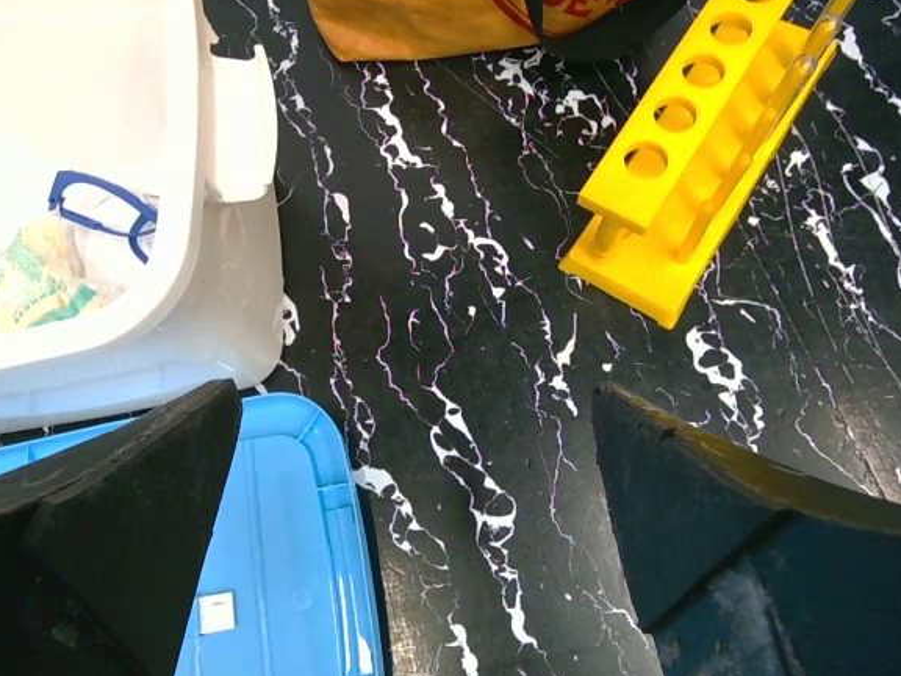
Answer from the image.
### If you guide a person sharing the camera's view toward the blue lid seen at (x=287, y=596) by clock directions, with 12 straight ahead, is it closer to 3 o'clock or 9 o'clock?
9 o'clock.

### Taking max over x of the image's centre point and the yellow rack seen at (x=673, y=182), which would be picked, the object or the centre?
The object.

